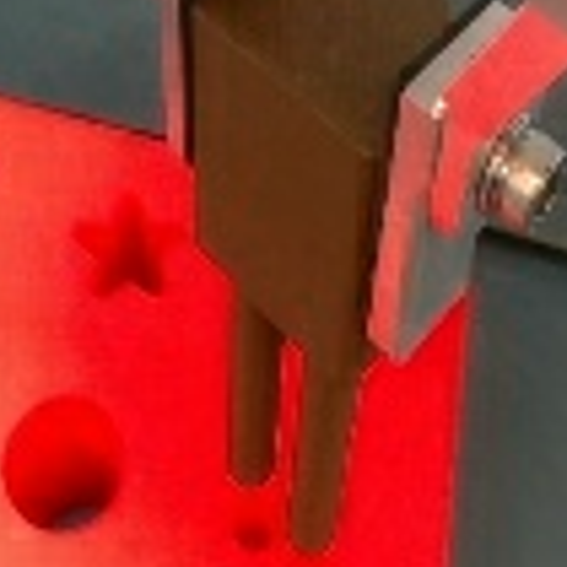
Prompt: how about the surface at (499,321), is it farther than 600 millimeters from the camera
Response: nope

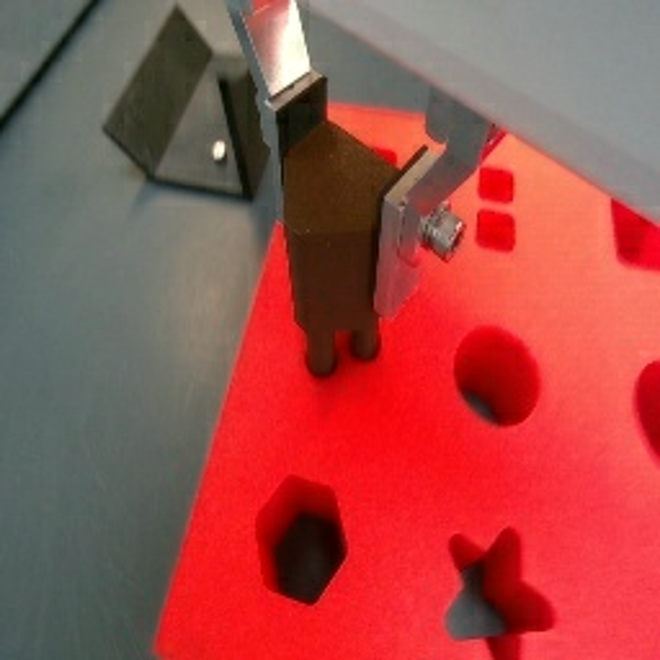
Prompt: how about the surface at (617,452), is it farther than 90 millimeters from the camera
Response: yep

